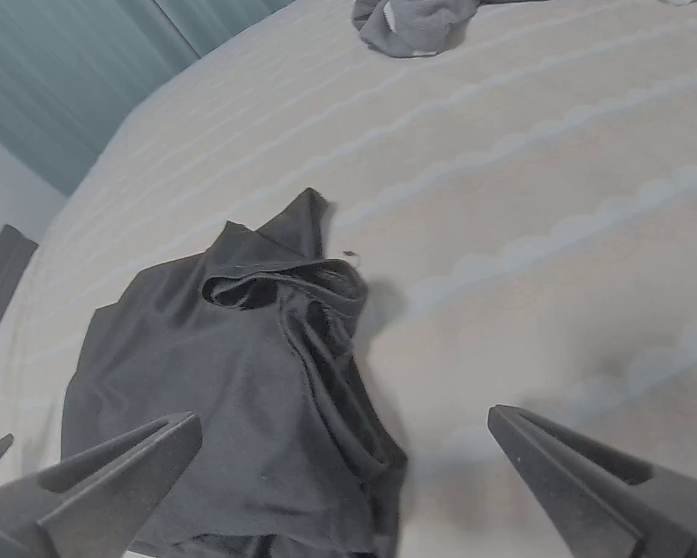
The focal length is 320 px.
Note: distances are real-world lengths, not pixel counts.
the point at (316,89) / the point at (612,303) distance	0.365 m
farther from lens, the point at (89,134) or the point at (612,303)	The point at (89,134)
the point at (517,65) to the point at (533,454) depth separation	0.153 m
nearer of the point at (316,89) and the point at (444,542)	The point at (444,542)
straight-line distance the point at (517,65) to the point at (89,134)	2.211 m
